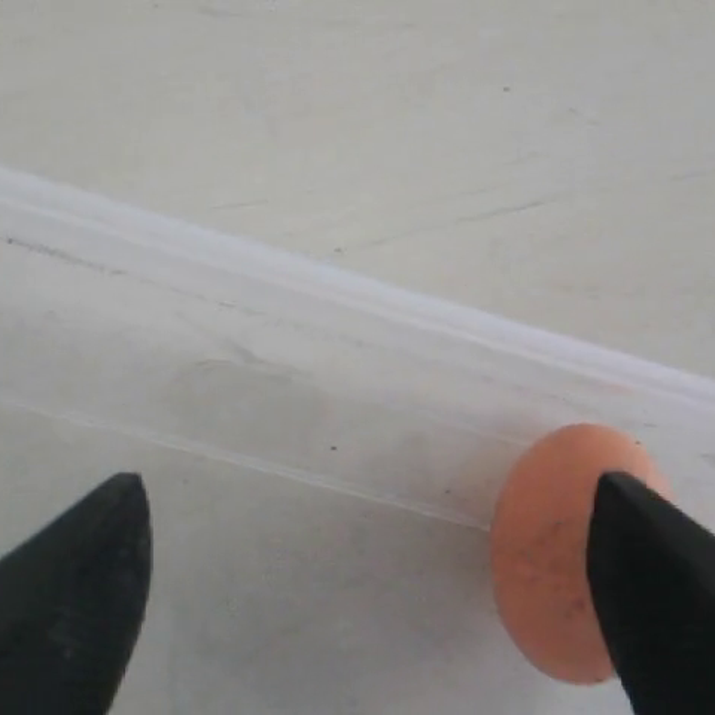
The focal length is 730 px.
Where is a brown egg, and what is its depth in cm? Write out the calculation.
Pixel: (544, 505)
Edge pixels: (531, 662), (605, 428)
Apparent span = sqrt((605 - 531)**2 + (662 - 428)**2) = 245 px
Real span ~ 5.5 cm
Distance = focal length * real span / apparent span = 730 * 5.5 / 245 = 16.4 cm
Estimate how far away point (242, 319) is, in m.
0.198
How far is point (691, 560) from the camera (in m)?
0.092
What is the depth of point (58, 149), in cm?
19.9
